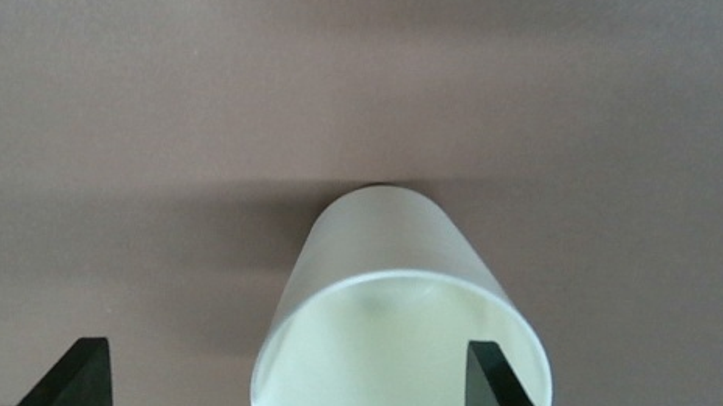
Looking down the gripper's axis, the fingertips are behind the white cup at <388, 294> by 7.0 cm.
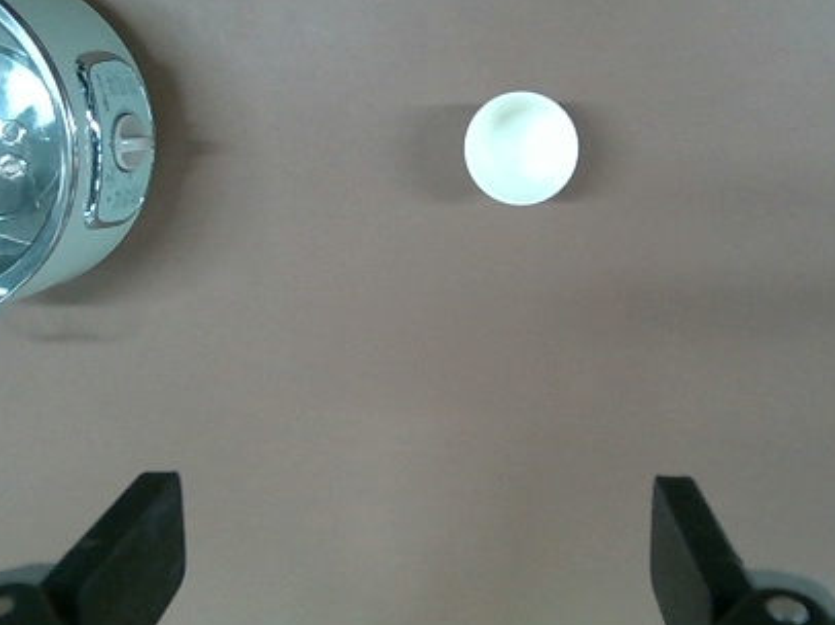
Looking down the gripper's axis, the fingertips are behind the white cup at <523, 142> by 42.1 cm.
